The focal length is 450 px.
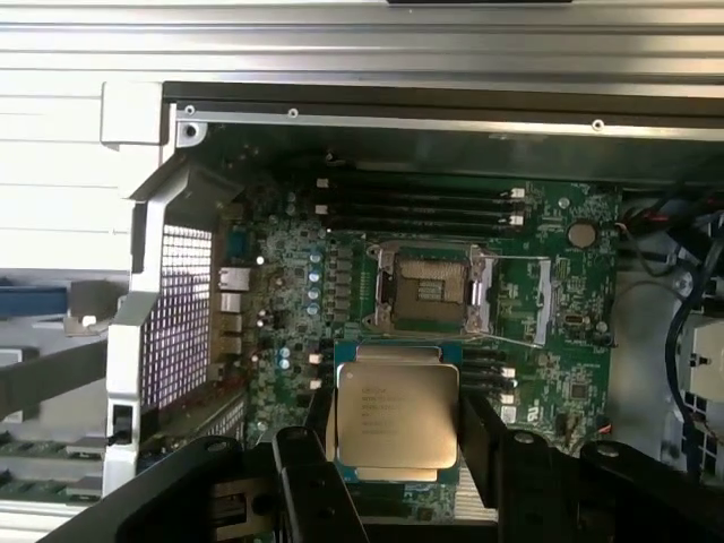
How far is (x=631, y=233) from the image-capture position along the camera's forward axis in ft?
1.15

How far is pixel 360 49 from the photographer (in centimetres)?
37.5

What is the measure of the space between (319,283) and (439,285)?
96mm

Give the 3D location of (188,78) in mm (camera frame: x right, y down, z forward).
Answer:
(-152, -174, 388)

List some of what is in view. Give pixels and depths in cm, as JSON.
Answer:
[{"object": "green motherboard", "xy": [566, 283], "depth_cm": 34.9}]

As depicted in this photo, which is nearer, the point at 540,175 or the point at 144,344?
the point at 144,344

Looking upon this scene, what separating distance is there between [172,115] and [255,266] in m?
0.17

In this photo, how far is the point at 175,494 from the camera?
8.4 centimetres

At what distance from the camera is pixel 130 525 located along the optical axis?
7.3 centimetres

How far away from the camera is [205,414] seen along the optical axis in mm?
302

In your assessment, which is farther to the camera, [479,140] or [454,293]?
[454,293]

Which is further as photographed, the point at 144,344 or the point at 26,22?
the point at 26,22

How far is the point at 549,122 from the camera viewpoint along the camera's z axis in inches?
7.94

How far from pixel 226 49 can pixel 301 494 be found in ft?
1.31

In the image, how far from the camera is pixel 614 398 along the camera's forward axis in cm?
35.6

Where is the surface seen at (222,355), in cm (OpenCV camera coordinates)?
(-10.9, 6.2, 34.9)

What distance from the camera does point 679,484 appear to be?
86 mm

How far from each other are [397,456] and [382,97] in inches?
6.06
